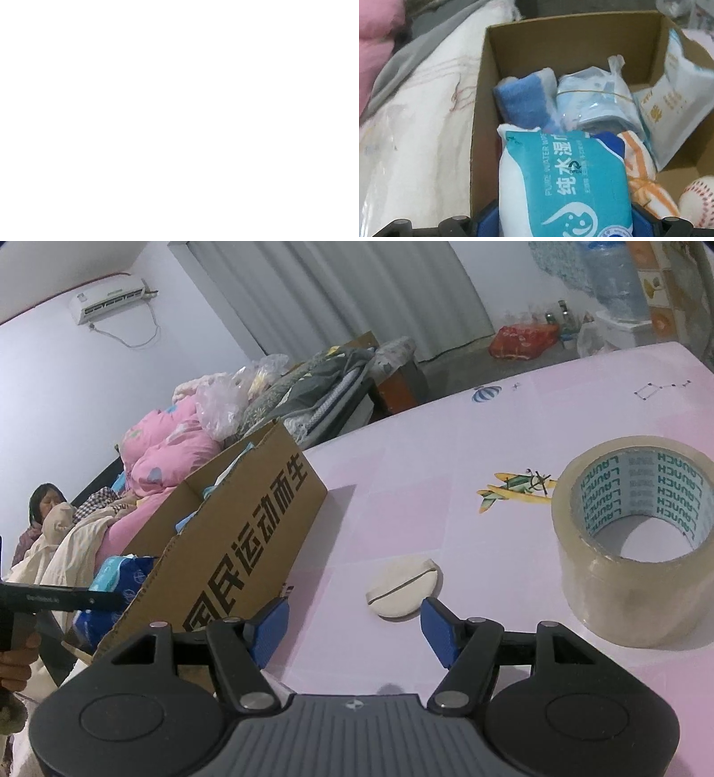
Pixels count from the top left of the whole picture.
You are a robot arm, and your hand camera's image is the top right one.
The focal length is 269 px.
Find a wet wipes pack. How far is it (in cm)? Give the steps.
Pixel: (566, 204)
Edge pixels: (499, 204), (630, 204)
Size in pixels = 630 − 499 = 131 px
True size ≈ 6.4 cm
Depth = focal length × true size / size in pixels = 269 × 6.4 / 131 = 13.1 cm
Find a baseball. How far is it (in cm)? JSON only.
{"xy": [709, 199], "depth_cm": 19.2}
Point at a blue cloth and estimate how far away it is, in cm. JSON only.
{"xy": [523, 100], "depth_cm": 26.4}
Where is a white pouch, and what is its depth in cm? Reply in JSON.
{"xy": [684, 96], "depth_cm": 23.1}
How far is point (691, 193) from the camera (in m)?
0.21
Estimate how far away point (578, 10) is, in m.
1.60
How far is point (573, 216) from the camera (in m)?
0.12
